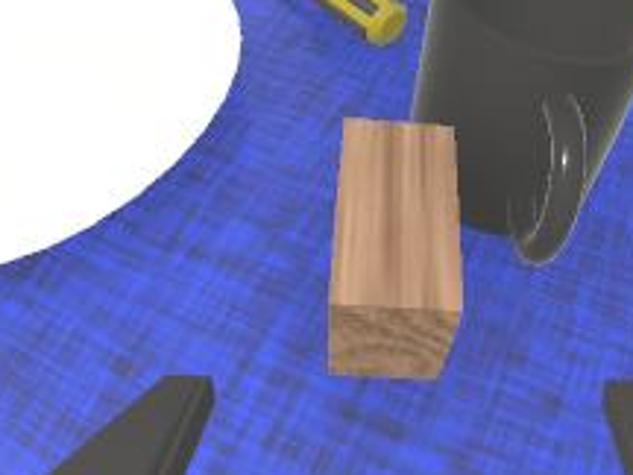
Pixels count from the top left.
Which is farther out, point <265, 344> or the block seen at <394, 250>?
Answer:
Point <265, 344>.
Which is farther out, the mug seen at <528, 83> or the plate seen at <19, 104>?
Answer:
The plate.
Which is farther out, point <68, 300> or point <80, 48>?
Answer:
Point <80, 48>.
